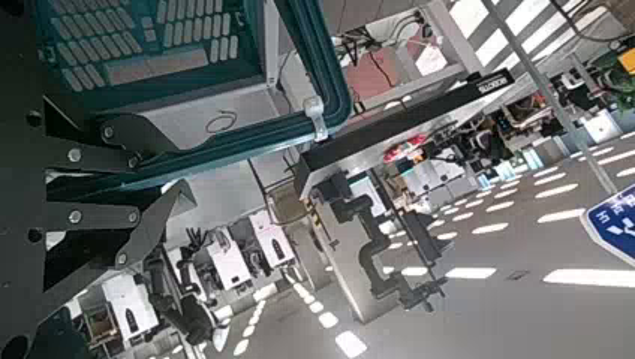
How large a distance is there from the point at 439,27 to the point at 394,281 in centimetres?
137.3

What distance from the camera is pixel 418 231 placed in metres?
4.14

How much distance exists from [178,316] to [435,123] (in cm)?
203.3

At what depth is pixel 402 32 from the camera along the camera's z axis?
2.02m

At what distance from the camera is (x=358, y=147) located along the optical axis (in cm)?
145.4

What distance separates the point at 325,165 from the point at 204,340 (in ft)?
5.29

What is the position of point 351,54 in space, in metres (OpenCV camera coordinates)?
(0.169, -0.691, 1.731)

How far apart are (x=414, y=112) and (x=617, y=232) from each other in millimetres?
1149

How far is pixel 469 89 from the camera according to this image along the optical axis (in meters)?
1.63

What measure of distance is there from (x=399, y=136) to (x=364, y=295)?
13.680ft

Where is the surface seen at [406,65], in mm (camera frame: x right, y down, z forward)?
(601, -822, 2239)

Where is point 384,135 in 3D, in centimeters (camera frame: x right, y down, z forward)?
(29.6, -22.2, 149.4)

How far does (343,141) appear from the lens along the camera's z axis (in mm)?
1450

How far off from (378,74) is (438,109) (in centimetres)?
87.7

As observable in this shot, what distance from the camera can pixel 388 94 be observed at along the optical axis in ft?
5.21

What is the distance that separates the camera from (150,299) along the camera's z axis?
85.41 inches

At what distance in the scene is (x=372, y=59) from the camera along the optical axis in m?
2.20

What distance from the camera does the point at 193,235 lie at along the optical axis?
279.7cm
